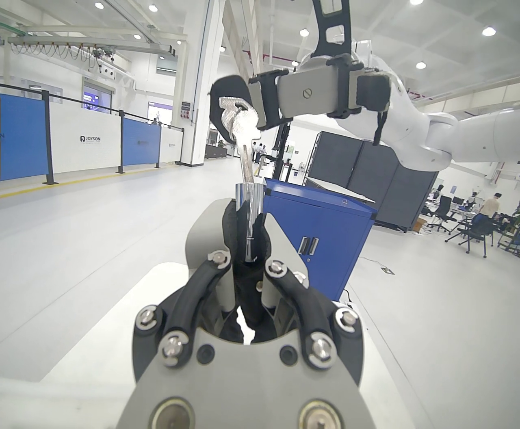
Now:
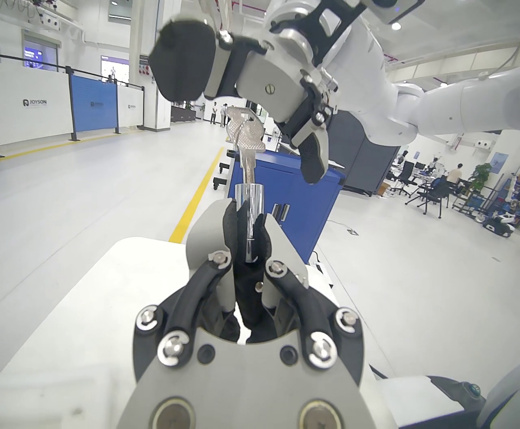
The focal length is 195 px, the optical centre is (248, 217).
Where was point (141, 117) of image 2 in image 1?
[179, 154]
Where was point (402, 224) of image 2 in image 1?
[443, 263]
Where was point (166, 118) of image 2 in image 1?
[200, 154]
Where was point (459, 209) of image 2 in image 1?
[506, 247]
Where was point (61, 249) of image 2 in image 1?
[98, 270]
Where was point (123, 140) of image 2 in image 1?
[162, 174]
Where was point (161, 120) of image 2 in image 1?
[196, 156]
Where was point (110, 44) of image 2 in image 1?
[157, 92]
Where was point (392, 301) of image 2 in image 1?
[435, 351]
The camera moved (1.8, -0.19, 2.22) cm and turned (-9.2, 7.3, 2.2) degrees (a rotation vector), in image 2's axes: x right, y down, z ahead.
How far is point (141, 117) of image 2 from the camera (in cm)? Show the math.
Same point in image 1: (179, 154)
Lens distortion: small
With the camera's turn undone = (179, 154) rotated by (9.2, -7.3, -2.2) degrees = (140, 116)
Parallax in x = 140 - 141 = -1 px, too small to triangulate
Estimated depth ≈ 505.8 cm
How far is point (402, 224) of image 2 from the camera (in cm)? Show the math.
Same point in image 1: (443, 263)
Lens distortion: too large to triangulate
Estimated depth ≈ 302.4 cm
